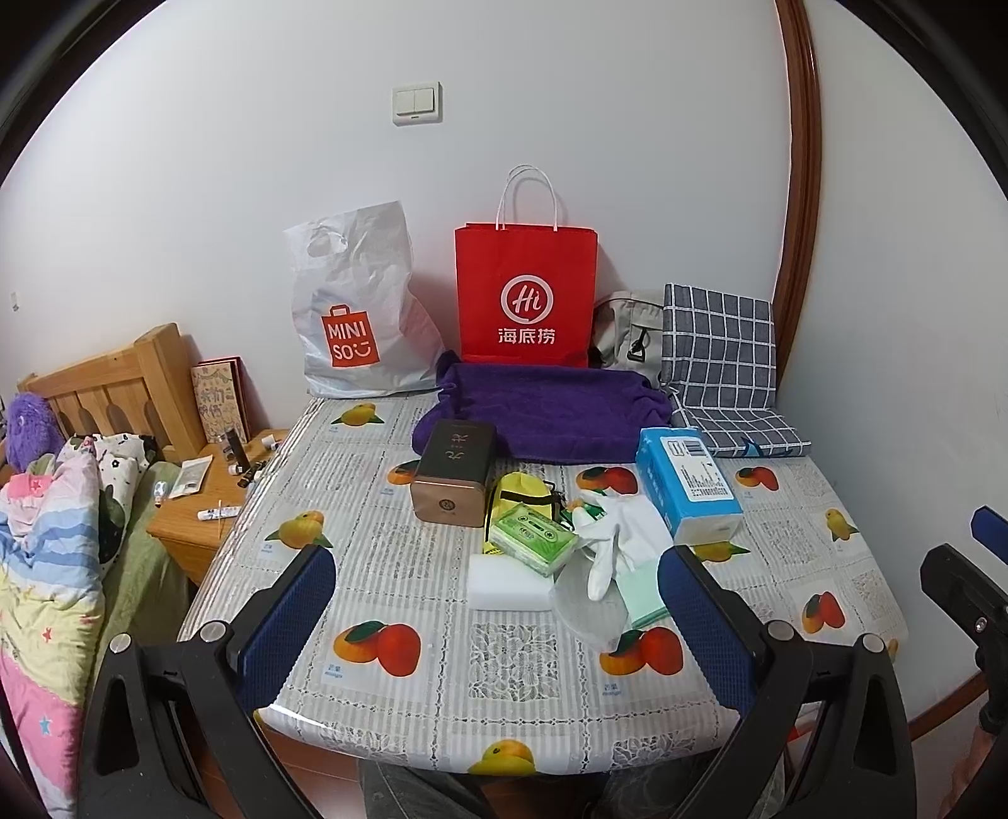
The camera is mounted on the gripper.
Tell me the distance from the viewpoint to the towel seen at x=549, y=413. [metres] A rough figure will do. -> 0.61 m
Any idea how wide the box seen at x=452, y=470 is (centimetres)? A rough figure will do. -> 8 cm
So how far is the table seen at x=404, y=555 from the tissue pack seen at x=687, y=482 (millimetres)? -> 327 mm
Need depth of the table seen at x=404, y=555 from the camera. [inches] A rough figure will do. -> 16 in
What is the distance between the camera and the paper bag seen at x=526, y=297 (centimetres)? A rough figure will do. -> 60 cm
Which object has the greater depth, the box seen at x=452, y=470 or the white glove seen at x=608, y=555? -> The box
